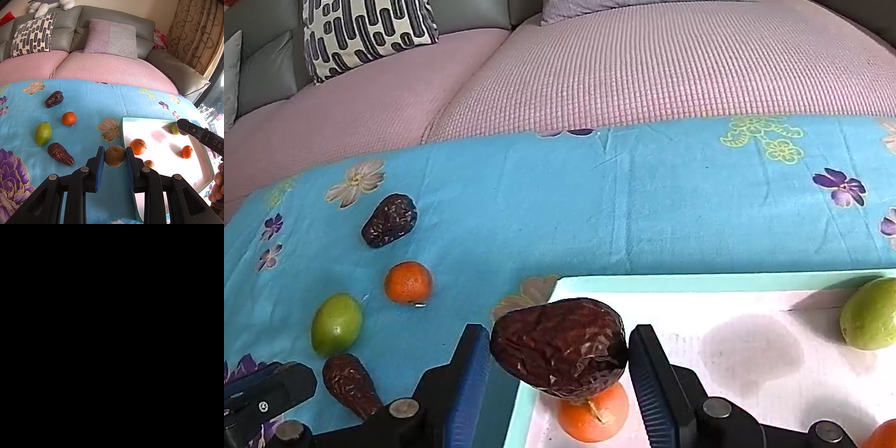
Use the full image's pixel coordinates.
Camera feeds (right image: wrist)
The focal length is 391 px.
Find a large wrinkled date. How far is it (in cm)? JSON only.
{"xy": [560, 359], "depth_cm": 11.5}
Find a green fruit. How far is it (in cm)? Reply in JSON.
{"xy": [879, 313], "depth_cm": 14.8}
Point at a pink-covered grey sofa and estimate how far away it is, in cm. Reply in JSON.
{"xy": [684, 64], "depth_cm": 42.4}
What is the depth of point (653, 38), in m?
0.488
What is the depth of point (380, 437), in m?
0.068
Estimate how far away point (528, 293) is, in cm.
26.2
